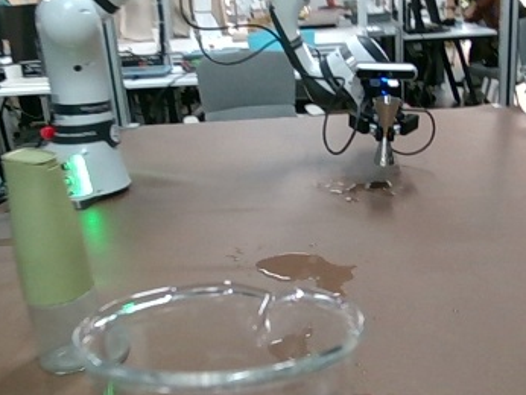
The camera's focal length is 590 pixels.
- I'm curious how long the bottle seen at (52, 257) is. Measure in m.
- About 0.241 metres.
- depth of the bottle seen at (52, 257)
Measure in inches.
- About 23.0 inches.
